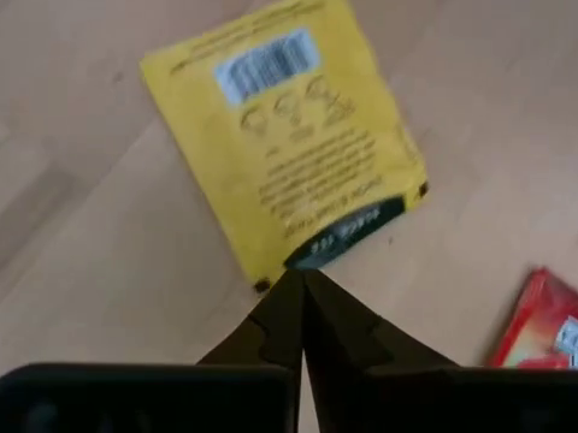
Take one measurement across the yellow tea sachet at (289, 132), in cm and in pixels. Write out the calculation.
True span ≈ 6.5 cm
Edge pixels: (196, 180), (385, 83)
Span in pixels = √((385 - 196)² + (180 - 83)²) = 212 px
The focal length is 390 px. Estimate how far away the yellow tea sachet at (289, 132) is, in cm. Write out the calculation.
Depth = focal length × true span / span in pixels = 390 × 6.5 / 212 = 12.0 cm
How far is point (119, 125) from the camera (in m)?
0.106
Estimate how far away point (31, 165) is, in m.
0.101
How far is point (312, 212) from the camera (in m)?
0.114
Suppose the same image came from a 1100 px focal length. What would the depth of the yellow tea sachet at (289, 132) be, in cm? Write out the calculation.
Depth = focal length × true span / span in pixels = 1100 × 6.5 / 212 = 33.7 cm
